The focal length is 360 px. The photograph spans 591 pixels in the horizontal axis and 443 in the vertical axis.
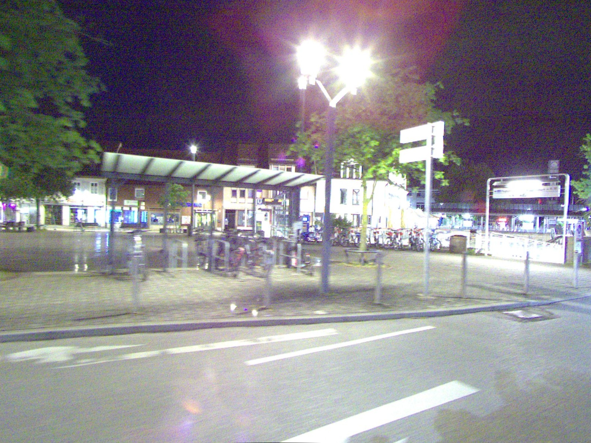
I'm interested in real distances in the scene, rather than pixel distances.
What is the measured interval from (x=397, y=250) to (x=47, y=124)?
1446 cm

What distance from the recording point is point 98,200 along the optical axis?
45819 mm

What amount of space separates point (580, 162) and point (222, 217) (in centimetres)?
3821

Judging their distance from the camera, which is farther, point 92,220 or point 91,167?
point 91,167

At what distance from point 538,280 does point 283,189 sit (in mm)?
7152

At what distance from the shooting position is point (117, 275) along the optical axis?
768cm

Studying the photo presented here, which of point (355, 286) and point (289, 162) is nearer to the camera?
point (355, 286)

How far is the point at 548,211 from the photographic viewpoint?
227ft

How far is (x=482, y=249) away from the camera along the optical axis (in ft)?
57.0

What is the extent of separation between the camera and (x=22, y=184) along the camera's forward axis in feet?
101

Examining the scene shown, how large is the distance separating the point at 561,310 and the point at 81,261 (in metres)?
11.4

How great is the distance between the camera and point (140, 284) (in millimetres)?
6867

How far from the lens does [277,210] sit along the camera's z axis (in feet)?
114

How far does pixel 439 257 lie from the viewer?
14.8 m

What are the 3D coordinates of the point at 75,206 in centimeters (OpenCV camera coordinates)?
(-3201, -214, 5129)

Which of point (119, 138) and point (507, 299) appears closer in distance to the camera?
point (507, 299)

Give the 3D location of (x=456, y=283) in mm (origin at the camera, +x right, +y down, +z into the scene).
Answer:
(3719, 1375, 8616)

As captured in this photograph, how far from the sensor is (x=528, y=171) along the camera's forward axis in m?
15.8

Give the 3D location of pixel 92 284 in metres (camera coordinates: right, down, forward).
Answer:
(-3.87, 1.15, 6.74)

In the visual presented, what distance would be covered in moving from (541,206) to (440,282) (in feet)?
253

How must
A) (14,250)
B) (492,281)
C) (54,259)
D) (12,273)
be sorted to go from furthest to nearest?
(14,250) > (54,259) > (492,281) > (12,273)

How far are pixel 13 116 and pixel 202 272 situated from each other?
5.25 metres

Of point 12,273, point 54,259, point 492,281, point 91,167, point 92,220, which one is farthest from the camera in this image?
point 91,167
